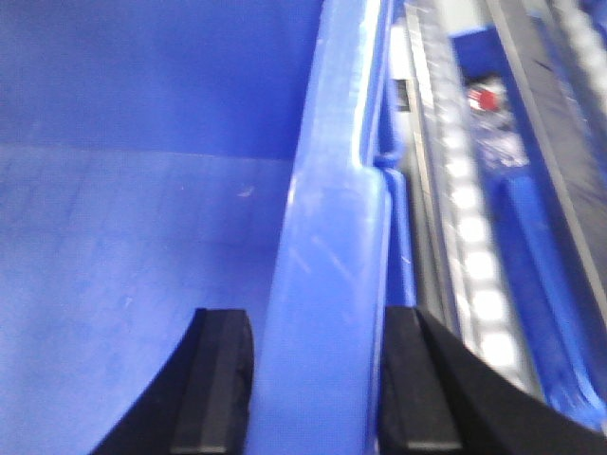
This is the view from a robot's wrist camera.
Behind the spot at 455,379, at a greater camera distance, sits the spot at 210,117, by 20.5 centimeters.
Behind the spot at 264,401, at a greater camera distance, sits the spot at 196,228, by 20.6 centimeters.
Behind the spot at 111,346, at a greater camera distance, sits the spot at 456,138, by 20.0 centimeters.
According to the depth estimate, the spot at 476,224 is 40.8 centimeters from the camera.
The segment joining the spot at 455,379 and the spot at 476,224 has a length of 35.1 centimeters.
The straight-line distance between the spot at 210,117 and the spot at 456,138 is 27.8 centimeters.
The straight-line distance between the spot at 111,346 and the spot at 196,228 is 8.3 centimeters.
